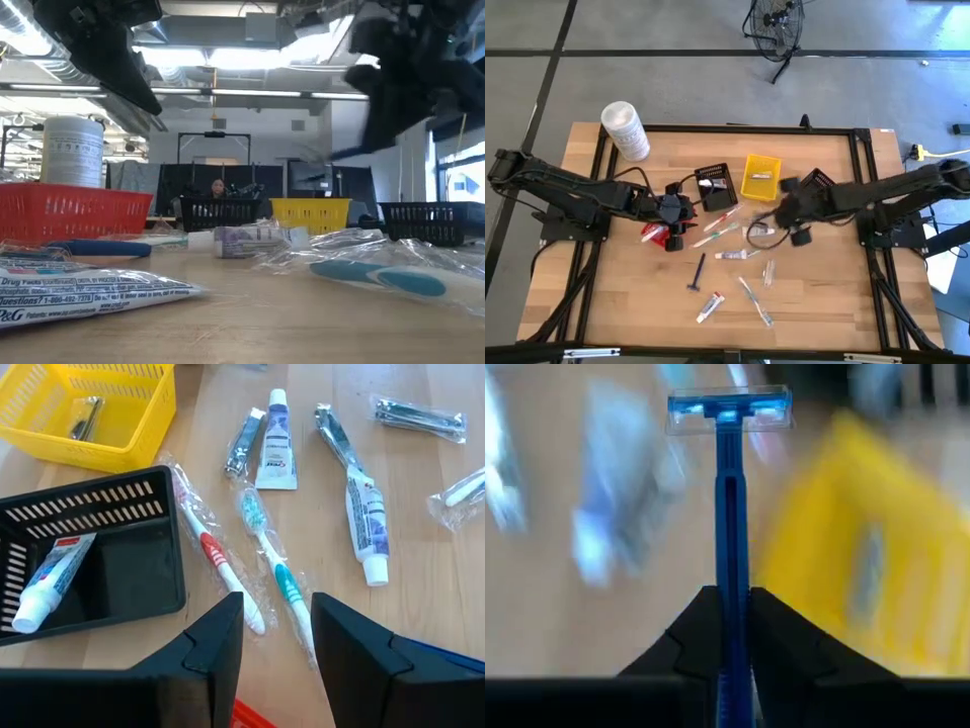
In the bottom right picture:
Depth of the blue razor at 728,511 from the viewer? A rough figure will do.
Roughly 10 cm.
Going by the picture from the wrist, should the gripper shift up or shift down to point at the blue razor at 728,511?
Go up.
